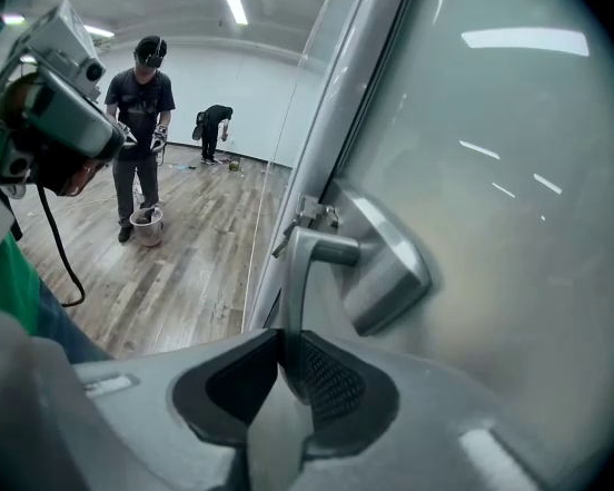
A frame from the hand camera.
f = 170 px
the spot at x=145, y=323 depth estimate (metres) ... 0.709
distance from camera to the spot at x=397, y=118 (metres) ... 0.113
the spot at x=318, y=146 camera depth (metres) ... 0.186
